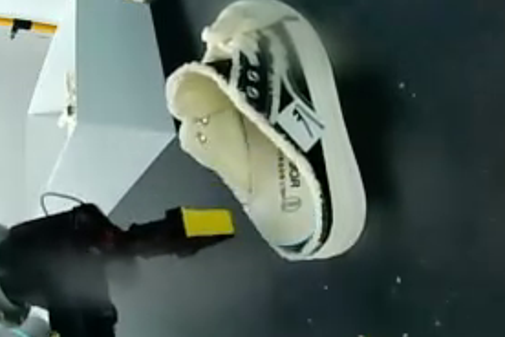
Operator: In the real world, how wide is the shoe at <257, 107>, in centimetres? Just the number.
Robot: 12.4
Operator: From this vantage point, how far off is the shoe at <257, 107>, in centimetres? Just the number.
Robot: 25.7
